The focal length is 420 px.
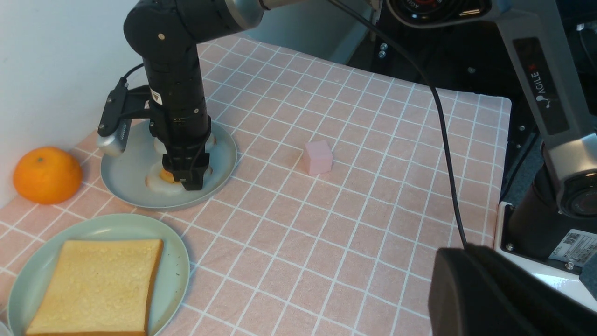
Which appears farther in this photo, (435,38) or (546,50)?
(435,38)

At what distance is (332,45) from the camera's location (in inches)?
66.30

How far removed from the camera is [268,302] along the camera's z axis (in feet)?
1.635

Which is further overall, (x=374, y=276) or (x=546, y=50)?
(x=374, y=276)

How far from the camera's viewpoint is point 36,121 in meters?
0.580

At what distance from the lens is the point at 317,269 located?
0.536m

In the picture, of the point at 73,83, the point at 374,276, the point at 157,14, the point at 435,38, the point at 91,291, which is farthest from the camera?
the point at 435,38

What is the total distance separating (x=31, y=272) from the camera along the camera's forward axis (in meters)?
0.492

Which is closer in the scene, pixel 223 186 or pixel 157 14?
pixel 157 14

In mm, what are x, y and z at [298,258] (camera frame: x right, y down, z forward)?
(-4, 110, 545)

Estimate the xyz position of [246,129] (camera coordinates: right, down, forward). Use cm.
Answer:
(-9.4, -7.6, 72.0)

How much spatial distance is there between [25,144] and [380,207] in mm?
501

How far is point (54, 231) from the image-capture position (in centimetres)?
54.4

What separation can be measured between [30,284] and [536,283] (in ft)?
1.783

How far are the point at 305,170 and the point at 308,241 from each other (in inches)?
5.34

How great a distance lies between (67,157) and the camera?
582mm

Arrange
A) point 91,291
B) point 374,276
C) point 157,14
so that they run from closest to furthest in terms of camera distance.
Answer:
point 157,14 → point 91,291 → point 374,276

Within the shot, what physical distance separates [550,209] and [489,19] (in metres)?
0.246

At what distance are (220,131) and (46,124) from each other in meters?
0.245

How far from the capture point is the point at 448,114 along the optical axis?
789 millimetres

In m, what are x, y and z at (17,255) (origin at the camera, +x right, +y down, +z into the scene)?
(-0.347, 0.100, 0.516)

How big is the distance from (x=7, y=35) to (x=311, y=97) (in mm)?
477

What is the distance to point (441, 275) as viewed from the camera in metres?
0.108
